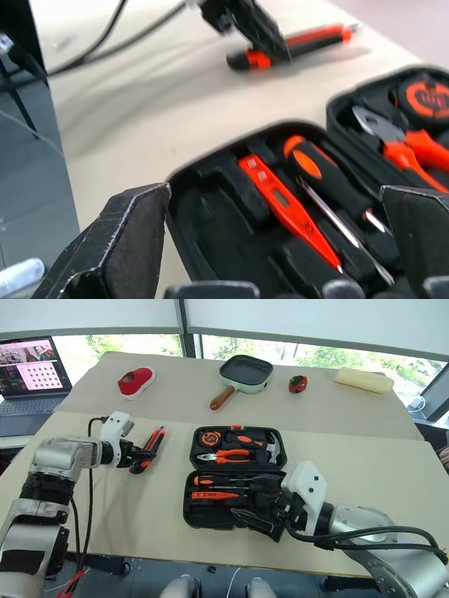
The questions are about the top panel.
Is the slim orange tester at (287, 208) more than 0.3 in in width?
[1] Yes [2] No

[1] Yes

